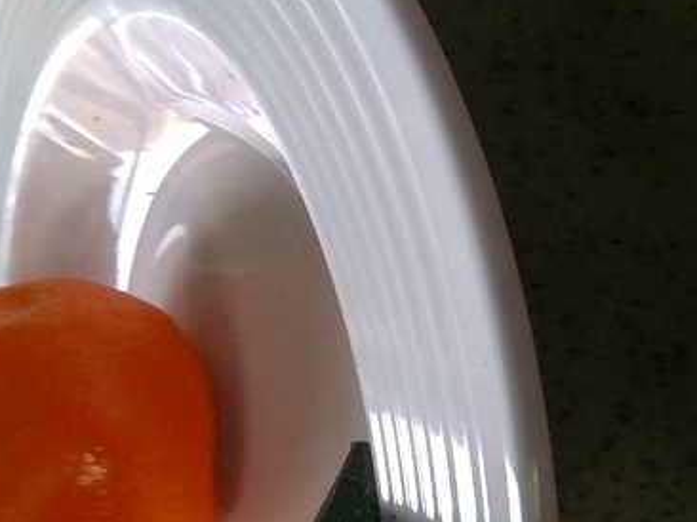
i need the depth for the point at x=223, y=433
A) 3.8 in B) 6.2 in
B

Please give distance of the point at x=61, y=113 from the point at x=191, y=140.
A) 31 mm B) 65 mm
A

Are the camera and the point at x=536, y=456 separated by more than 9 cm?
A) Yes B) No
B

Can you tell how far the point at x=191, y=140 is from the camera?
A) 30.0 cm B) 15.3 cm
B

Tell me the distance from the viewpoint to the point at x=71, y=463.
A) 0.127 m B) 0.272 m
A

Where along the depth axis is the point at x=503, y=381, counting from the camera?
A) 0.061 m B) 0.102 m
A

